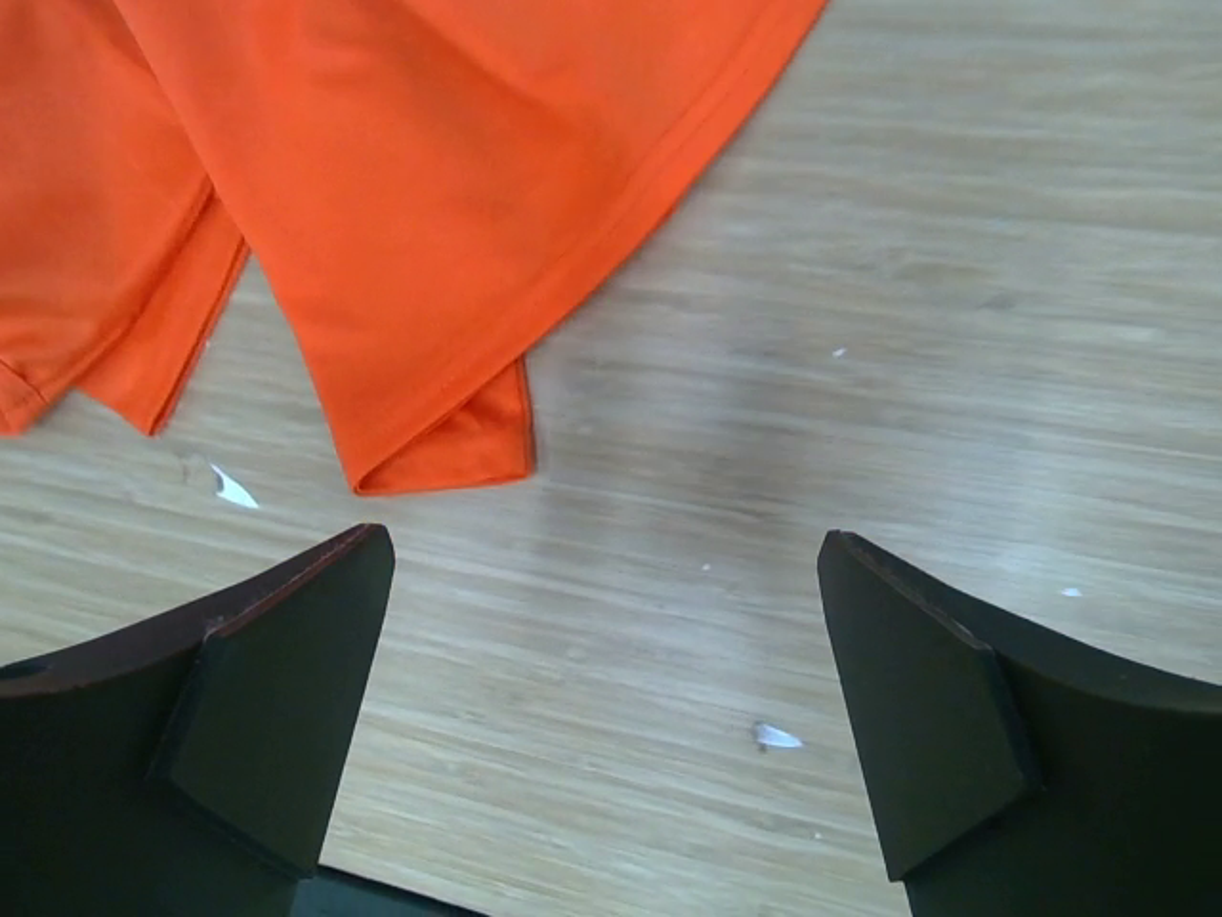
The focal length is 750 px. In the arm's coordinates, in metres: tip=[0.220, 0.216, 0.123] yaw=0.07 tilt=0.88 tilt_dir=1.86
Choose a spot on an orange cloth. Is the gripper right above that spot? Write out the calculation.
Orange cloth: at (434, 170)
Where the gripper would land: (683, 505)
Gap right in the picture ≈ -0.084 m
Gap up in the picture ≈ 0.112 m
Picture right, in the arm's axes = (cos(yaw), sin(yaw)) = (cos(0.07), sin(0.07)) = (0.998, 0.070)
Picture up, in the arm's axes = (-sin(yaw), cos(yaw)) = (-0.070, 0.998)
Move = gap right × picture right + gap up × picture up = -0.084 × (0.998, 0.070) + 0.112 × (-0.070, 0.998) = (-0.092, 0.106) m
Goal = tip + move = (0.220, 0.216) + (-0.092, 0.106) = (0.128, 0.322) m
Distance to move = √((-0.092)² + 0.106²) = 0.140 m
Lined up (within 0.02 m)? 0.140 ≥ 0.02, so no
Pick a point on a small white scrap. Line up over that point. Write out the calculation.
Small white scrap: at (231, 491)
Where the gripper would land: (683, 505)
Gap right in the picture ≈ -0.174 m
Gap up in the picture ≈ -0.001 m
Picture right, in the arm's axes = (cos(yaw), sin(yaw)) = (cos(0.07), sin(0.07)) = (0.998, 0.070)
Picture up, in the arm's axes = (-sin(yaw), cos(yaw)) = (-0.070, 0.998)
Move = gap right × picture right + gap up × picture up = -0.174 × (0.998, 0.070) + (-0.001) × (-0.070, 0.998) = (-0.174, -0.013) m
Goal = tip + move = (0.220, 0.216) + (-0.174, -0.013) = (0.046, 0.203) m
Distance to move = √((-0.174)² + (-0.013)²) = 0.174 m
Lined up before moving (within 0.02 m)? 0.174 ≥ 0.02, so no
